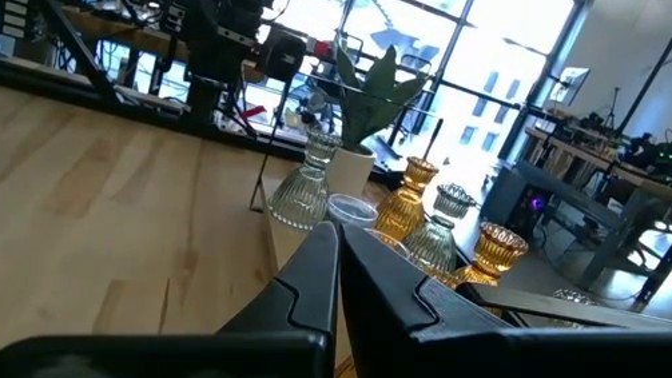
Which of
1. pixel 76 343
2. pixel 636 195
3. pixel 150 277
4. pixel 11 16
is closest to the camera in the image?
pixel 76 343

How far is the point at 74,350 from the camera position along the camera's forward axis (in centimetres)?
3.3

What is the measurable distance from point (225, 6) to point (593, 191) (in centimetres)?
335.9

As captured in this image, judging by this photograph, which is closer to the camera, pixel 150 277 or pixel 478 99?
pixel 150 277

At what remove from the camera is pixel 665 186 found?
265.9 centimetres

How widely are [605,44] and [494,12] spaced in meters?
1.066

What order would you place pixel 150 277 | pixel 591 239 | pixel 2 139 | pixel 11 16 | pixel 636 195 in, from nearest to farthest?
pixel 150 277 → pixel 2 139 → pixel 11 16 → pixel 636 195 → pixel 591 239

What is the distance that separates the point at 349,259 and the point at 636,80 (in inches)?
200.03

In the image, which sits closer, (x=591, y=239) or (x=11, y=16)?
(x=11, y=16)

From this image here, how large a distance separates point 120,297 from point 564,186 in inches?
136.66

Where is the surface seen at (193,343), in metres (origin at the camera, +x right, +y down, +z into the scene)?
(-0.012, 0.012, 0.034)

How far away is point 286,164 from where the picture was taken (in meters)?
0.744

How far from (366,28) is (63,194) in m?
4.144

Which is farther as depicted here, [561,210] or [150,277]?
[561,210]

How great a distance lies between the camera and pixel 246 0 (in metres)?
0.539

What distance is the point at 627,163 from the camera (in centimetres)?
300.5

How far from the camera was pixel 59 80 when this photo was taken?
679 mm

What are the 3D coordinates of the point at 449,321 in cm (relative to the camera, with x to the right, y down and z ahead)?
(1.6, 1.9, 6.3)

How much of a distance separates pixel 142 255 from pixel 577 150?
3.262 meters

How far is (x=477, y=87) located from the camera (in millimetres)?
4435

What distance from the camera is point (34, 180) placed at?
431mm

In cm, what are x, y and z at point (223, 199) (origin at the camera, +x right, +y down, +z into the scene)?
(-14.4, 1.3, 54.9)

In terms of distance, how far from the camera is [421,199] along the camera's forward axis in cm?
51.3
